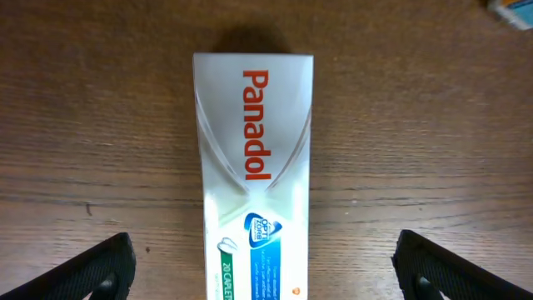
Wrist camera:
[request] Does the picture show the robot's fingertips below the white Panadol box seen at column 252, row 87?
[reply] Yes
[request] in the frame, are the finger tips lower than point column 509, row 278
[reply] No
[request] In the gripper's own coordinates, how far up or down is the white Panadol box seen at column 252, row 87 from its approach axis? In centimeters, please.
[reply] 4.5 centimeters up
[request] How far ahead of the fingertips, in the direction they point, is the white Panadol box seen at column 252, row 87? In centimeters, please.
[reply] About 4.6 centimeters
